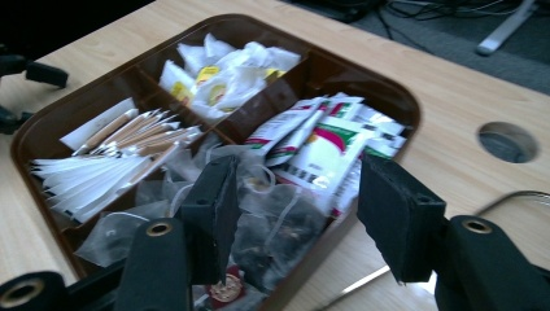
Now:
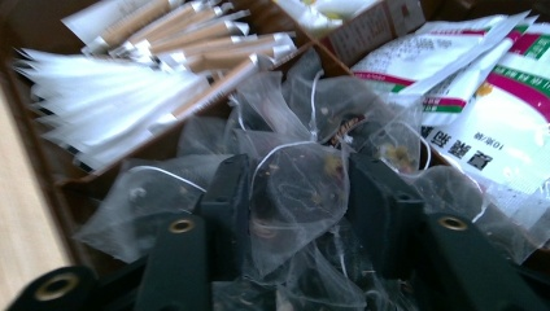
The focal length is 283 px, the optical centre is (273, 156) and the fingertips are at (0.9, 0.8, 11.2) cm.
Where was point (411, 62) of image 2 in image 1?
[275, 129]
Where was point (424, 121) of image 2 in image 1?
[276, 162]
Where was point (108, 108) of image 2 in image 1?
[89, 185]
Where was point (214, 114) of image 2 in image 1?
[155, 178]
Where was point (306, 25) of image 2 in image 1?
[211, 118]
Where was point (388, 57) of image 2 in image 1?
[266, 127]
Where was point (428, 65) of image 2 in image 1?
[281, 130]
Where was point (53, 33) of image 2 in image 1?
[53, 147]
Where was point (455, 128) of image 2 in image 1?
[298, 163]
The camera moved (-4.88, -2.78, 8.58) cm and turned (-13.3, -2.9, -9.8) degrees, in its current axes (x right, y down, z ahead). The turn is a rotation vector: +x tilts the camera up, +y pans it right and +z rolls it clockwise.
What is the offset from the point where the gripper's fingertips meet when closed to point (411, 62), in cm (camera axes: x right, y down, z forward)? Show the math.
Same point in image 1: (275, 129)
Lens distortion: small
Corrected for the turn = (275, 129) rotated by (13.3, 2.9, 9.8) degrees = (300, 62)
Parallax in x = 300 - 411 = -111 px
Pixels from centre = 300 - 273 = 27 px
Depth = (focal length · move right - pixels from centre · move ahead) / parallax = (283 · (-4.88) - 27 · 8.58) / (-111) = (-1381.04 - 231.66) / (-111) = -1612.7 / (-111) = 14.5 cm
Right of the camera = (x - centre x) · depth / focal length = (411 - 273) · 14.5 / 283 = 7.1 cm
Down from the camera = (y - centre y) · depth / focal length = (62 - 156) · 14.5 / 283 = -4.8 cm
Offset = (right, down, depth) - fingertips = (7.1, -4.8, 14.5) - (0.9, 0.8, 11.2) = (6.2, -5.6, 3.3) cm
Between the fingers? no
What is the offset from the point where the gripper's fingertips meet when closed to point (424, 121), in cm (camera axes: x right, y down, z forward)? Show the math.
Same point in image 1: (276, 162)
Lens distortion: small
Corrected for the turn = (276, 162) rotated by (13.3, 2.9, 9.8) degrees = (295, 97)
Parallax in x = 295 - 424 = -129 px
Pixels from centre = 295 - 273 = 22 px
Depth = (focal length · move right - pixels from centre · move ahead) / parallax = (283 · (-4.88) - 22 · 8.58) / (-129) = (-1381.04 - 188.76) / (-129) = -1569.8 / (-129) = 12.2 cm
Right of the camera = (x - centre x) · depth / focal length = (424 - 273) · 12.2 / 283 = 6.5 cm
Down from the camera = (y - centre y) · depth / focal length = (121 - 156) · 12.2 / 283 = -1.5 cm
Offset = (right, down, depth) - fingertips = (6.5, -1.5, 12.2) - (0.9, 0.8, 11.2) = (5.6, -2.3, 1.0) cm
Between the fingers? no
